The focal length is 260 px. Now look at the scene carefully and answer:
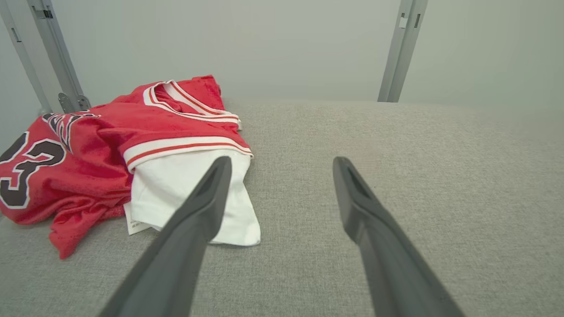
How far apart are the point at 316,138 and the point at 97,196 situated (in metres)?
0.25

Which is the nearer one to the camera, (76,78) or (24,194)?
(24,194)

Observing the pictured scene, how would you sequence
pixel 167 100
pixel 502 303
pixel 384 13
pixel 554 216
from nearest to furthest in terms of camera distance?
pixel 502 303, pixel 554 216, pixel 167 100, pixel 384 13

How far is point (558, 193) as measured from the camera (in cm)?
27.2

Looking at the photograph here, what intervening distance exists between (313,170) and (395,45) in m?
0.60

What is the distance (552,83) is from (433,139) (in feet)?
2.75

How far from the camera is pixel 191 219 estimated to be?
3.04 inches

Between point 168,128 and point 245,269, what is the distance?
0.501 feet

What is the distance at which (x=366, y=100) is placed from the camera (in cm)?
80.5

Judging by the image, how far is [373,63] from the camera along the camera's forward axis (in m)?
0.73

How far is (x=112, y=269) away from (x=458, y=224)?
298mm

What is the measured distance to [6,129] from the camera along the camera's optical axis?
550 mm

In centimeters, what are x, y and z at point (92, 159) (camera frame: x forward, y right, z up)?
(20.5, -15.9, -0.1)

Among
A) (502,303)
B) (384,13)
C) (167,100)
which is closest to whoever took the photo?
(502,303)

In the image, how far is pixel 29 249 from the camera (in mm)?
199

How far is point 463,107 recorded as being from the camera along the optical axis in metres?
0.44

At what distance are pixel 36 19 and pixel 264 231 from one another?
2.706 feet

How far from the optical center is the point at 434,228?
0.23m

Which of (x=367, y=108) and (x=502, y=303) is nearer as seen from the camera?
(x=502, y=303)

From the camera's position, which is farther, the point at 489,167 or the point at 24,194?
the point at 489,167

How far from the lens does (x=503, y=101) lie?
81.9 centimetres

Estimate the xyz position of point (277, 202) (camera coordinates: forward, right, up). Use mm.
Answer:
(248, -5, -43)

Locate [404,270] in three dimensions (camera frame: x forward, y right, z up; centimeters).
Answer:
(6.6, 3.1, -2.9)
